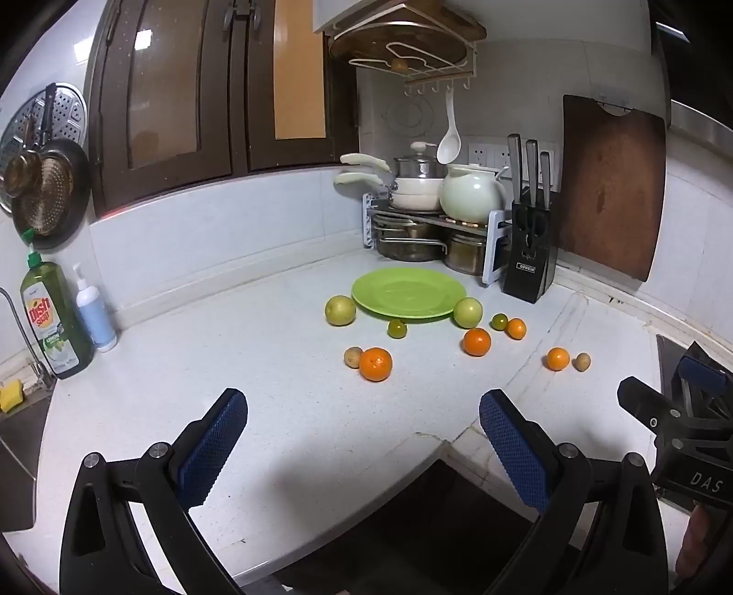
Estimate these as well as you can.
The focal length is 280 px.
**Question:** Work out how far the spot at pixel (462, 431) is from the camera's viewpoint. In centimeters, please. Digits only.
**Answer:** 26.6

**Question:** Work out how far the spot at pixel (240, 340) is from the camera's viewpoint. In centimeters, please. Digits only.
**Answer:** 42.7

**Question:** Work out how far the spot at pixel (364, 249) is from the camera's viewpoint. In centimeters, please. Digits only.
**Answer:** 83.2

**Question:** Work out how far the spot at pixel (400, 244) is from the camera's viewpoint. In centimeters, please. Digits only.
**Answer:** 70.1

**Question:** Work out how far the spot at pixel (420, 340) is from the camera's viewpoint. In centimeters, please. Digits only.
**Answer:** 41.9

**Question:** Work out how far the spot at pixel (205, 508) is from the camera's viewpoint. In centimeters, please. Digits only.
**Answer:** 18.4

